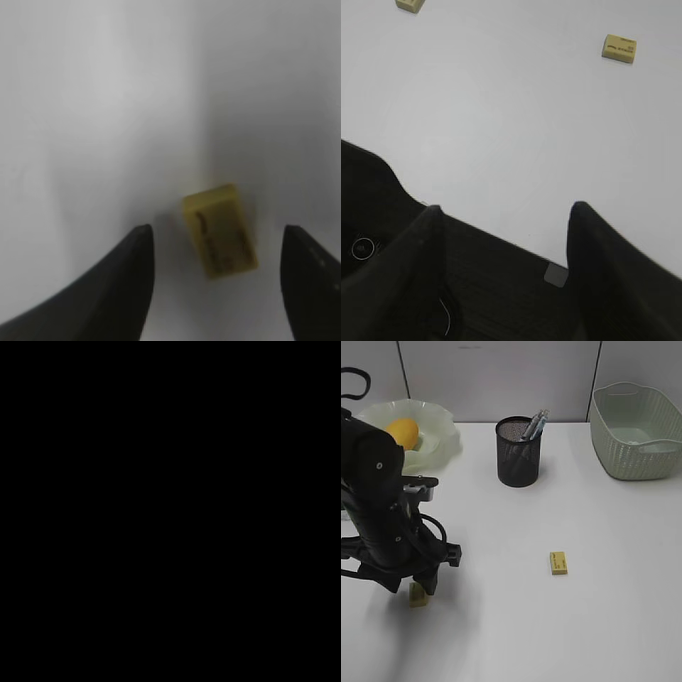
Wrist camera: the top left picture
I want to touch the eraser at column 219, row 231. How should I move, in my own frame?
right 0.1 cm / up 0.5 cm / forward 1.1 cm
